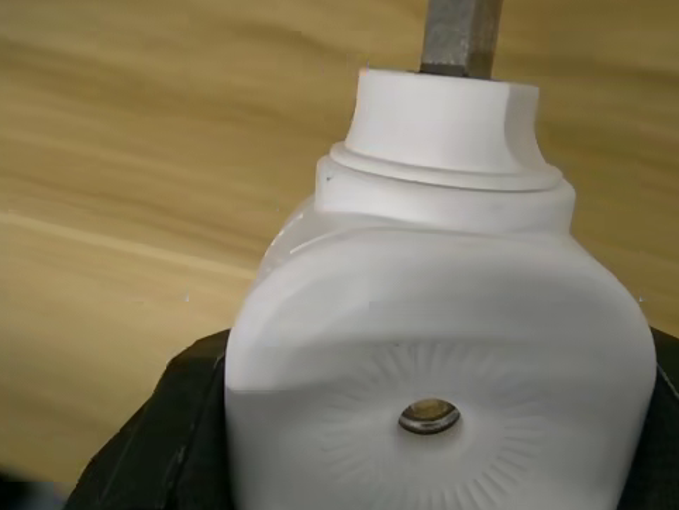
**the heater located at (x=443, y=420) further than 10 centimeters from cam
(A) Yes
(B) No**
(B) No

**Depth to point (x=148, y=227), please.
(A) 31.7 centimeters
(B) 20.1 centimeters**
(B) 20.1 centimeters

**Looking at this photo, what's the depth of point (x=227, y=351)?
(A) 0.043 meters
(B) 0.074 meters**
(B) 0.074 meters

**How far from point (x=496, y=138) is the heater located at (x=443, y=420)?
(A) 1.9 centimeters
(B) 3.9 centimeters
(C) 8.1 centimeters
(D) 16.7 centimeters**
(B) 3.9 centimeters

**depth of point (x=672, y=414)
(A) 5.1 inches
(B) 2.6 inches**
(B) 2.6 inches

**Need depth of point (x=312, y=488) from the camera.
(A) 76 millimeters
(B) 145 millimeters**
(A) 76 millimeters

